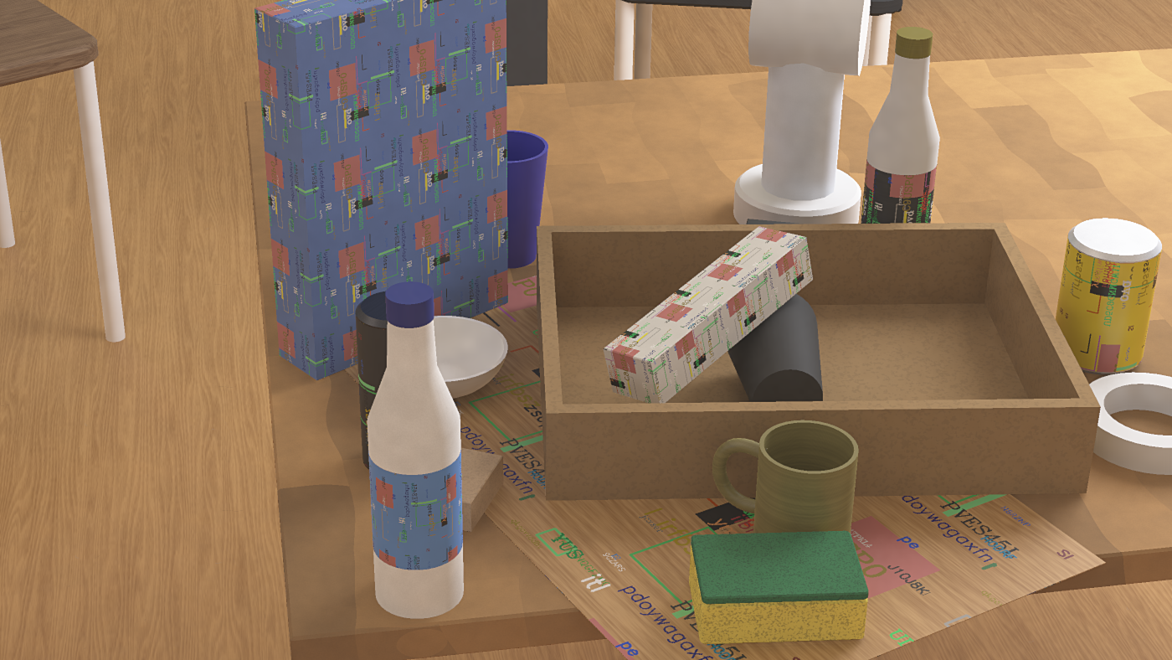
So how far away from us is the box at x=708, y=316 in this picture, in feet? No need to be exact.
=> Around 5 ft.
Need depth of the can at x=1107, y=293 from the camera. Measure in feet. No need to be exact.
=> Around 5 ft.
Give me the range from the camera to the bottle at x=415, y=467. Measure in feet. No need to be exact.
=> Around 4 ft.
Is it the point at x=635, y=472 or the point at x=799, y=95 that's closer to the camera?
=> The point at x=635, y=472.
Depth to the sponge at x=777, y=587, please. Measure in feet. No need to be exact.
=> Around 4 ft.
Has the point at x=321, y=578 got more than 2 ft of space between it and the camera?
=> Yep.
